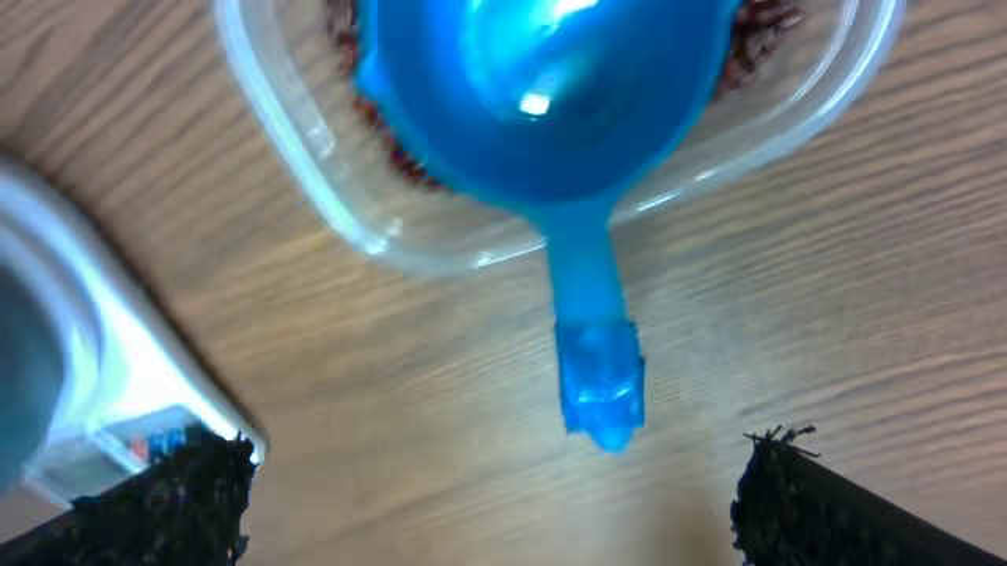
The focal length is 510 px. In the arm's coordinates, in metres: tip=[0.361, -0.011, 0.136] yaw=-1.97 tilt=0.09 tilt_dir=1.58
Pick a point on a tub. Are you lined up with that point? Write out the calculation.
Tub: at (282, 150)
Where the gripper would land: (529, 214)
Offset right in the image ~ -0.108 m
Offset up in the image ~ 0.026 m
Image right, in the arm's axes = (cos(yaw), sin(yaw)) = (cos(-1.97), sin(-1.97)) = (-0.389, -0.921)
Image up, in the arm's axes = (-sin(yaw), cos(yaw)) = (0.921, -0.389)
Move = offset right * image right + offset up * image up = -0.108 * (-0.389, -0.921) + 0.026 * (0.921, -0.389) = (0.066, 0.089) m
New position = tip + move = (0.361, -0.011) + (0.066, 0.089) = (0.427, 0.078) m
Distance to move = sqrt(0.066**2 + 0.089**2) = 0.111 m
Lined up (within 0.02 m)? 0.111 >= 0.02, so no
